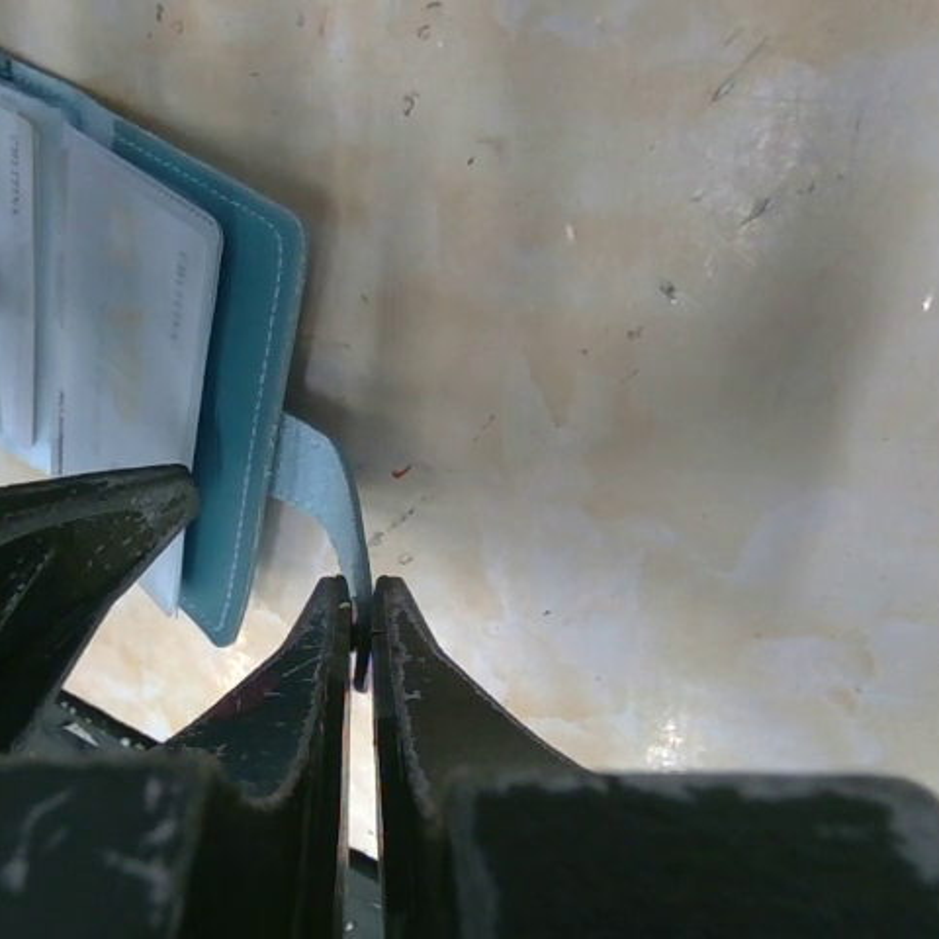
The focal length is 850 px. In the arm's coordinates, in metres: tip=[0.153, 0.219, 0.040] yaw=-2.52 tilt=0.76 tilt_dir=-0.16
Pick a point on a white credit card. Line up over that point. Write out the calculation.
White credit card: pixel (137, 235)
Spot straight below the gripper: (451, 534)
Offset right in the image ≈ -0.064 m
Offset up in the image ≈ 0.056 m
Image right, in the arm's axes = (cos(yaw), sin(yaw)) = (cos(-2.52), sin(-2.52)) = (-0.813, -0.582)
Image up, in the arm's axes = (-sin(yaw), cos(yaw)) = (0.582, -0.813)
Move = offset right × image right + offset up × image up = -0.064 × (-0.813, -0.582) + 0.056 × (0.582, -0.813) = (0.085, -0.008) m
Target = tip + move = (0.153, 0.219) + (0.085, -0.008) = (0.238, 0.211) m
Distance to move = √(0.085² + (-0.008)²) = 0.085 m
Already lined up (within 0.02 m)? 0.085 ≥ 0.02, so no
